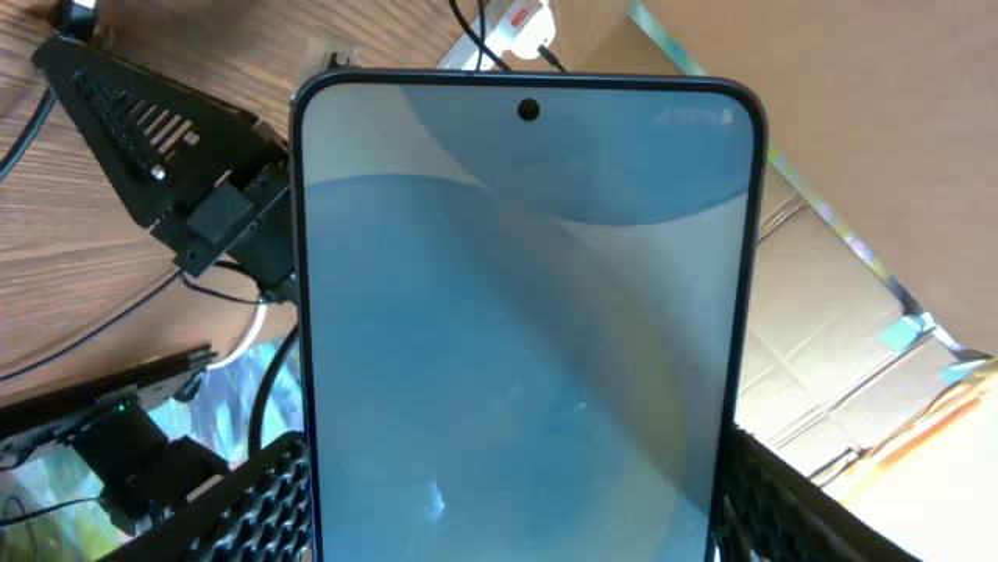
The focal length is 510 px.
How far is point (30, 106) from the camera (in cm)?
23.9
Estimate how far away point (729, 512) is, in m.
0.087
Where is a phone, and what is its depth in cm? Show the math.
Pixel: (527, 203)
Edge pixels: (299, 314), (744, 321)
Span in pixels = √((744 - 299)² + (321 - 314)²) = 445 px
True span ≈ 7.3 cm
Distance from the camera = focal length · true span / span in pixels = 510 · 7.3 / 445 = 8.4 cm
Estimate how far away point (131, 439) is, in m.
0.480
